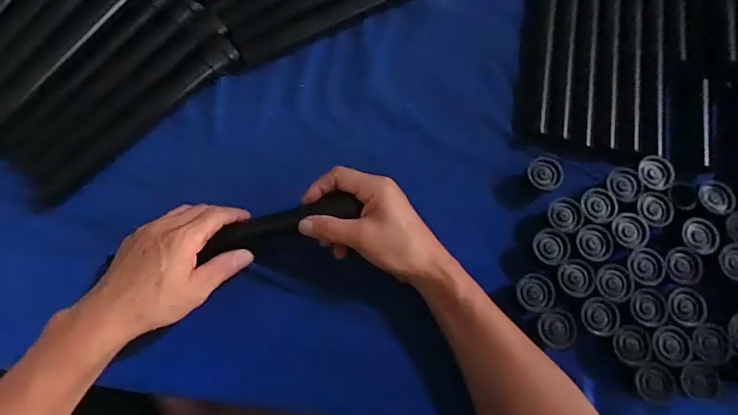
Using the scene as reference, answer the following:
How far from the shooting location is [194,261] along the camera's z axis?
0.377m

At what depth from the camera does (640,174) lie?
437 mm

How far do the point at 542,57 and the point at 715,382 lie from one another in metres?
0.352

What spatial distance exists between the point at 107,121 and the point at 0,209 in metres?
0.141

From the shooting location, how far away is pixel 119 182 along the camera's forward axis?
0.479 m

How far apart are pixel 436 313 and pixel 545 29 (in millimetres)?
346

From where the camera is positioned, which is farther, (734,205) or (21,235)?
(21,235)

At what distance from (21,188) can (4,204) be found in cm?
2.6

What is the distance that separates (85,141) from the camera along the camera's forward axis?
1.543ft

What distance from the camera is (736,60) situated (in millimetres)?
439

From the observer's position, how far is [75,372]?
0.328 meters

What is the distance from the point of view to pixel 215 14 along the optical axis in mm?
499

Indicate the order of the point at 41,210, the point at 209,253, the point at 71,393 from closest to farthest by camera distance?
1. the point at 71,393
2. the point at 209,253
3. the point at 41,210

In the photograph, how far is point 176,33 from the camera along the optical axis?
0.492 metres

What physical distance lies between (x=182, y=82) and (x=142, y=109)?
5.2 cm

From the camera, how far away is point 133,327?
34.8 centimetres

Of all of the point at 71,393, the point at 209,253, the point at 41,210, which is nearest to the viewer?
the point at 71,393

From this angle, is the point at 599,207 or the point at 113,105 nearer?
the point at 599,207

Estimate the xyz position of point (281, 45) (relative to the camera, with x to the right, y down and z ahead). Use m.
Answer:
(-0.099, -0.185, 0.505)

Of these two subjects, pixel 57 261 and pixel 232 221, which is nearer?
pixel 232 221

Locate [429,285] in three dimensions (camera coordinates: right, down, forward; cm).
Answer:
(5.3, 6.8, 38.8)

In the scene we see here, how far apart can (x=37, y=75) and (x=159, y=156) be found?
0.142 m

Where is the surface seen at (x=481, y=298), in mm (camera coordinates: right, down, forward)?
(97, 79, 384)
